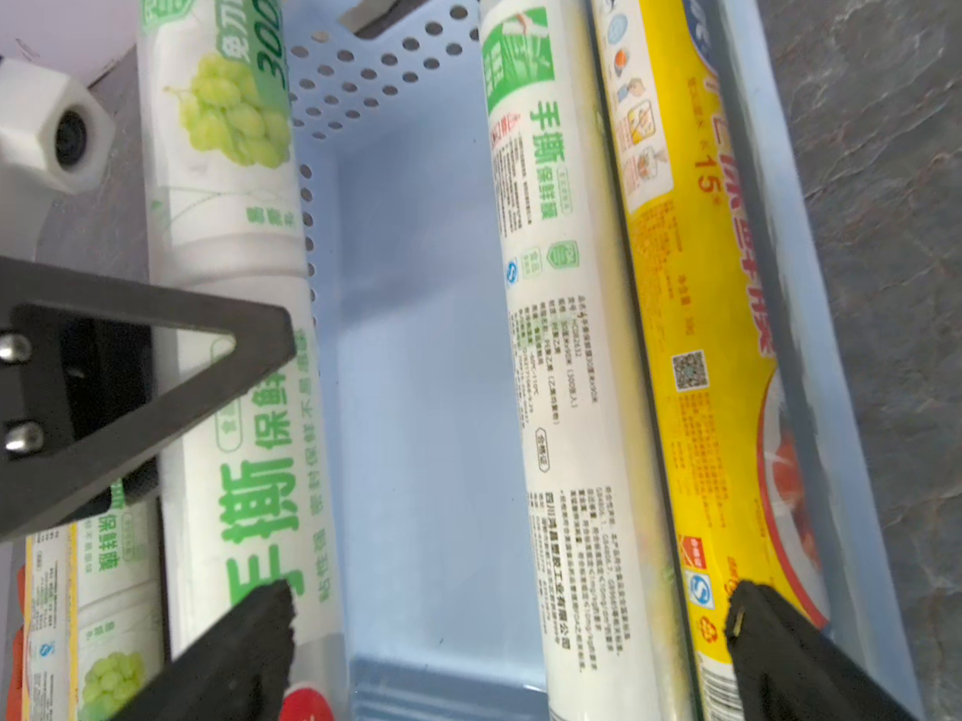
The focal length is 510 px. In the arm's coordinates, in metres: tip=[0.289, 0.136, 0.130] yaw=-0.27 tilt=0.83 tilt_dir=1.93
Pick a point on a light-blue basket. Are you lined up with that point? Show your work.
Light-blue basket: pixel (388, 105)
Where the gripper would land if lowered vertically: (638, 545)
Error right in the picture ~ -0.140 m
Error up in the picture ~ 0.198 m
Picture right, in the arm's axes = (cos(yaw), sin(yaw)) = (cos(-0.27), sin(-0.27)) = (0.964, -0.267)
Picture up, in the arm's axes = (-sin(yaw), cos(yaw)) = (0.267, 0.964)
Move = error right * picture right + error up * picture up = -0.140 * (0.964, -0.267) + 0.198 * (0.267, 0.964) = (-0.082, 0.228) m
Target = tip + move = (0.289, 0.136) + (-0.082, 0.228) = (0.207, 0.364) m
Length of the move = sqrt((-0.082)**2 + 0.228**2) = 0.242 m
Lined up (within 0.02 m)? 0.242 >= 0.02, so no
